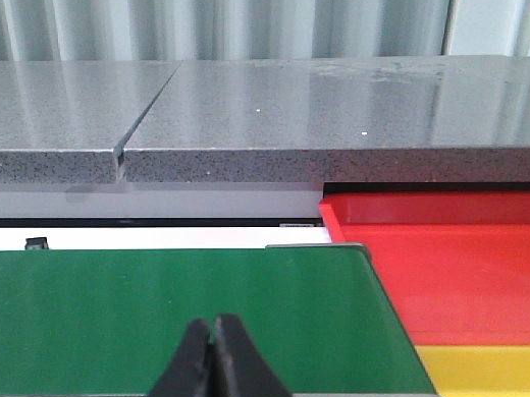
fingers to the yellow tray at (488, 383) forward along the gripper's pointing direction: 0.178 meters
gripper-frame up/down to the yellow tray at (488, 383): 0.148 meters down
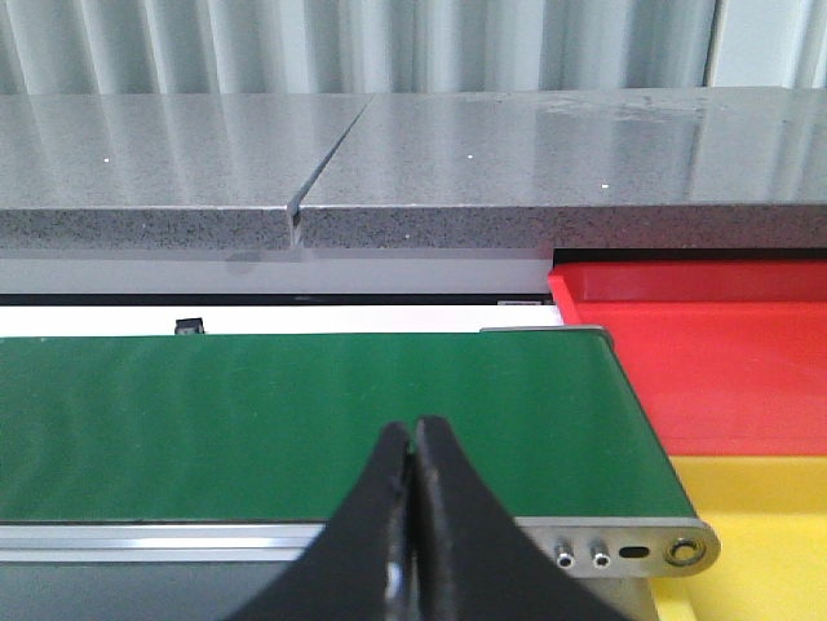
fingers to the yellow tray at (763, 503) forward along the gripper's pointing direction: 0.179 meters
gripper-frame up/down to the yellow tray at (763, 503): 0.148 meters down
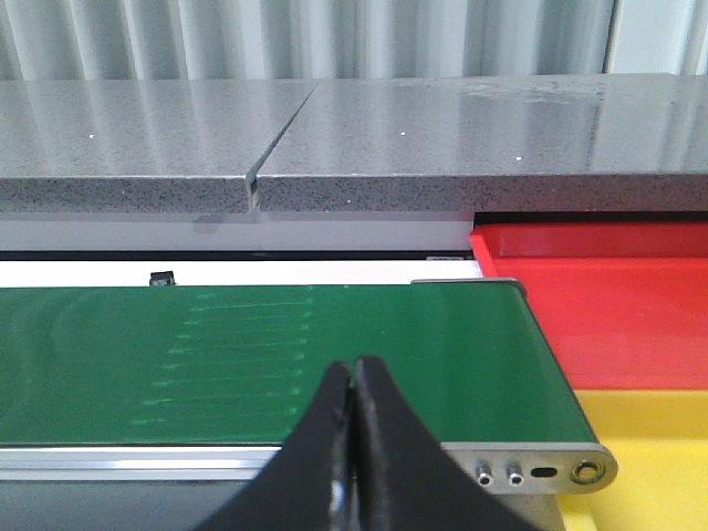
fingers to the red tray at (617, 290) forward along the gripper's pointing direction: 0.357 meters
gripper-frame up/down to the yellow tray at (655, 430): 0.147 meters down
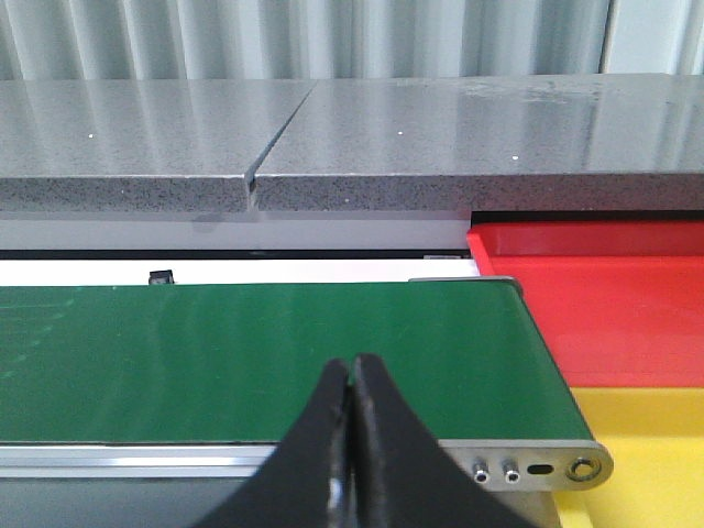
fingers to the yellow tray at (651, 428) forward along the gripper's pointing direction: 0.178 meters
gripper-frame up/down to the yellow tray at (651, 428): 0.148 meters down
